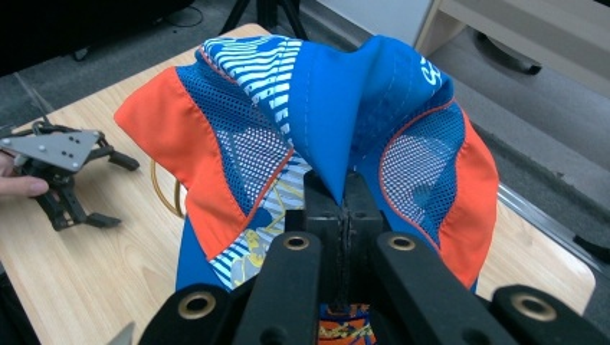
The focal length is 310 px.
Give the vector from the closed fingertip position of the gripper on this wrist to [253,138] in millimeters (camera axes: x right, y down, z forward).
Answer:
(-30, -20, 17)

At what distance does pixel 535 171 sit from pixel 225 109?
1547 mm

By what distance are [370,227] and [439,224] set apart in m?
0.06

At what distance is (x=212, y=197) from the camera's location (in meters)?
0.14

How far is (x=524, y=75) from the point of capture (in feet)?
5.39

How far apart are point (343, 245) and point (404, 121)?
0.215 feet

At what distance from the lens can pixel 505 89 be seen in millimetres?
1567

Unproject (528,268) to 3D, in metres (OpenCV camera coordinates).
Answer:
(0.327, 0.140, 0.452)

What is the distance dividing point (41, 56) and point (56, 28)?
139mm

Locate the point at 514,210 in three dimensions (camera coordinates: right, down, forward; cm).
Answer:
(80.0, 14.7, 118.4)

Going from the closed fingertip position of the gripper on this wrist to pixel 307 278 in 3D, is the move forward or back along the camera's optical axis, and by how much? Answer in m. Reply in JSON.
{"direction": "back", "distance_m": 0.053}

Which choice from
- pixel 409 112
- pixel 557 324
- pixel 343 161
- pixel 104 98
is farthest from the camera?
pixel 104 98

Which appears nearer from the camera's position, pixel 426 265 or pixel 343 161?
pixel 426 265

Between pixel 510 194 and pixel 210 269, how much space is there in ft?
4.46

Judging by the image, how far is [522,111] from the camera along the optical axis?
1491mm

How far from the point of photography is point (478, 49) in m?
1.73

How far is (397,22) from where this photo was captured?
4.828ft

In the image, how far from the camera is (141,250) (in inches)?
16.71

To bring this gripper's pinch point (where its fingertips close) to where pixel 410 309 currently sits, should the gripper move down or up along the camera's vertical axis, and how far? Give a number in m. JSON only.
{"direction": "down", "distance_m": 0.017}

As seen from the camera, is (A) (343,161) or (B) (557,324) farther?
(A) (343,161)

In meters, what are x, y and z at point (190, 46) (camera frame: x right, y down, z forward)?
(-0.582, -0.642, 1.592)

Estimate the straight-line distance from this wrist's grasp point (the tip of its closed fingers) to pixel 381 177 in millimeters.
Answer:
30

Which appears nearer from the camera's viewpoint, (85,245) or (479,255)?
(479,255)

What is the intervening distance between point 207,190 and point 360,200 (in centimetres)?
7.9

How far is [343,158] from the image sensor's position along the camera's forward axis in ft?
0.31

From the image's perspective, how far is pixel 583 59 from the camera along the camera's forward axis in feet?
3.59

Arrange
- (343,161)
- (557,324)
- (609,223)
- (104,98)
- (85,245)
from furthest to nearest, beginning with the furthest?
(609,223)
(104,98)
(85,245)
(343,161)
(557,324)
